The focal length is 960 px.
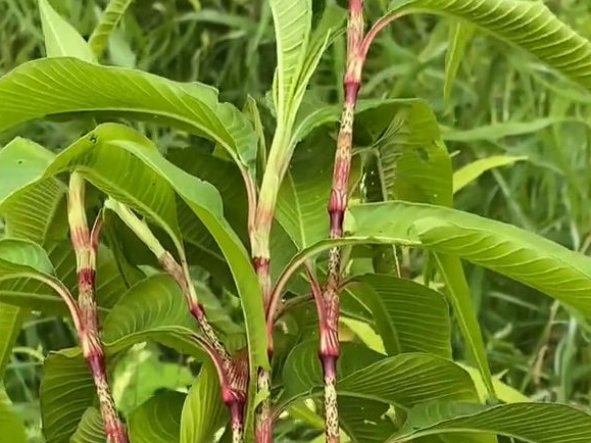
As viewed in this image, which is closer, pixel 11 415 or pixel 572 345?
pixel 11 415

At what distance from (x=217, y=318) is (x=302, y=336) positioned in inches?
1.5

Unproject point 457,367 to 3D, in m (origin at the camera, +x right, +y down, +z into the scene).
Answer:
(0.06, 0.06, 0.37)

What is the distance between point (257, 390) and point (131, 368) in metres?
0.52

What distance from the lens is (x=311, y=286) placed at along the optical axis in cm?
37

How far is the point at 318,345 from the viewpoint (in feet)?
1.21

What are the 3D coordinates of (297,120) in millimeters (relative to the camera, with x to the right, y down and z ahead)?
(1, -40, 384)

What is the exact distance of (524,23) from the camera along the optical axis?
353 mm

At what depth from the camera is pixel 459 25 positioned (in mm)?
422

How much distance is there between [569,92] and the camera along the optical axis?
0.82m

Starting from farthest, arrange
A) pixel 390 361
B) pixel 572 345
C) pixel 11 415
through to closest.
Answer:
pixel 572 345 > pixel 11 415 > pixel 390 361

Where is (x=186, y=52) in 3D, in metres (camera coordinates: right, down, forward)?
(-0.12, -0.18, 1.04)

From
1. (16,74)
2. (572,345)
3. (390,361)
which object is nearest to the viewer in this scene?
(16,74)

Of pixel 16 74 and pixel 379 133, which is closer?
pixel 16 74

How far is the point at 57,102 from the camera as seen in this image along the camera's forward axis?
0.31m

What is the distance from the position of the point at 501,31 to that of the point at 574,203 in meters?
0.52

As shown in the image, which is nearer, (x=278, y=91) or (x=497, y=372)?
(x=278, y=91)

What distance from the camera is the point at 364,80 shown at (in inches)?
36.3

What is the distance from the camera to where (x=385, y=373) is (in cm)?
36

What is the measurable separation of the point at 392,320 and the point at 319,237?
5 cm

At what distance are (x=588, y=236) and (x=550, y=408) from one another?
0.55 metres

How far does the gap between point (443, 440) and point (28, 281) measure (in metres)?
0.17

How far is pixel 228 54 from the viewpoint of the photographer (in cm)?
104
